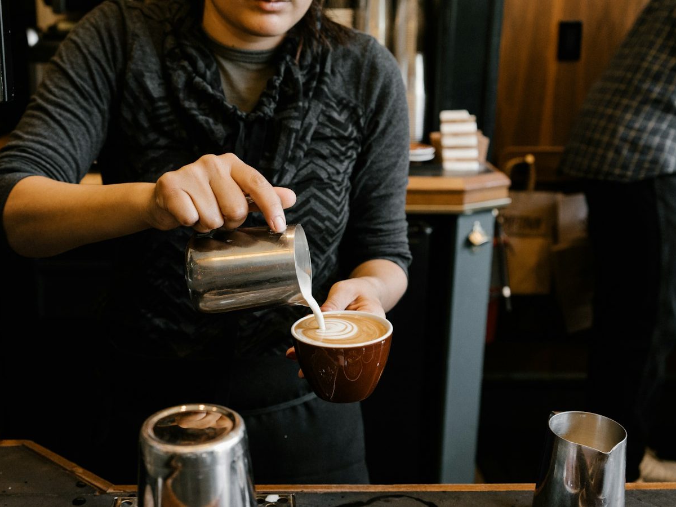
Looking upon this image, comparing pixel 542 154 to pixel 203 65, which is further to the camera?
pixel 542 154

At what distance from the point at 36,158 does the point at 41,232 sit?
0.12 m

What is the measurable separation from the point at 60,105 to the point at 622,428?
917 mm

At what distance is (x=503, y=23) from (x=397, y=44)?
0.67 m

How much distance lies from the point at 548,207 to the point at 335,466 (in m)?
1.61

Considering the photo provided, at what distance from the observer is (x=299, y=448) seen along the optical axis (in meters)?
1.34

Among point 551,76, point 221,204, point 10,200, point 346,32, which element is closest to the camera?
point 221,204

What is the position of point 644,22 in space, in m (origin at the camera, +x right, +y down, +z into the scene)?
(0.94, -0.71, 2.44)

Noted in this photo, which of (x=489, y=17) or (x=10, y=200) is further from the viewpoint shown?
(x=489, y=17)

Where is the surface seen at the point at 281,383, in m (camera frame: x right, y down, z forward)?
(-0.10, 0.22, 1.33)

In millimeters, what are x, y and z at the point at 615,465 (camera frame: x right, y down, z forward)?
(305, 234, 872)

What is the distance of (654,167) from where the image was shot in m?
2.31

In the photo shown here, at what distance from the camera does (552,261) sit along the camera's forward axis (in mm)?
2736

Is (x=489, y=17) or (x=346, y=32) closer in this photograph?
(x=346, y=32)

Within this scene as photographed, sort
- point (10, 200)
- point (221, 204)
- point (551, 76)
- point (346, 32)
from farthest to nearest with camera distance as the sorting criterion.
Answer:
point (551, 76) → point (346, 32) → point (10, 200) → point (221, 204)

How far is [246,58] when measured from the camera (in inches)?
51.0

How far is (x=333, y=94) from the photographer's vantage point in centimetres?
133

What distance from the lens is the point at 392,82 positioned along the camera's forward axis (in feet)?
4.48

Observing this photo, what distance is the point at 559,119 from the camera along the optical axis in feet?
10.2

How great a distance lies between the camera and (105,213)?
1016 mm

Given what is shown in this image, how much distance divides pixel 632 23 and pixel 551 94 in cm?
39

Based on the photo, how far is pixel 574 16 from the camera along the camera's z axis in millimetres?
3003
